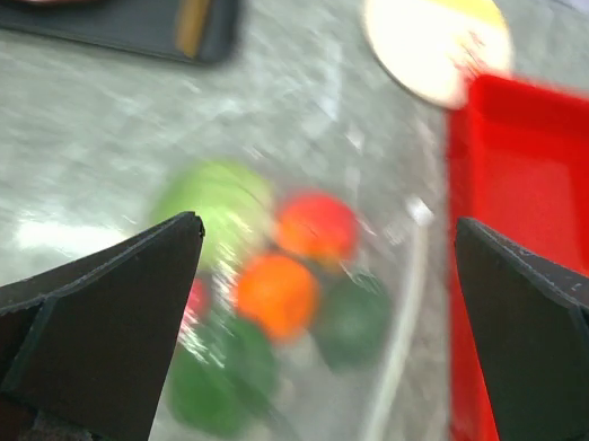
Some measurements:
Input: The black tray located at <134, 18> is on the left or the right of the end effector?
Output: Left
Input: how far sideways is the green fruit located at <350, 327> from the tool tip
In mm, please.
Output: 10 mm right
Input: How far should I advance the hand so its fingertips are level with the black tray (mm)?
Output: 312 mm
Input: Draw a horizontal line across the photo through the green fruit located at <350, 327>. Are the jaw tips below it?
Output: No
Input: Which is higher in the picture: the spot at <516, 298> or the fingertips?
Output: The fingertips
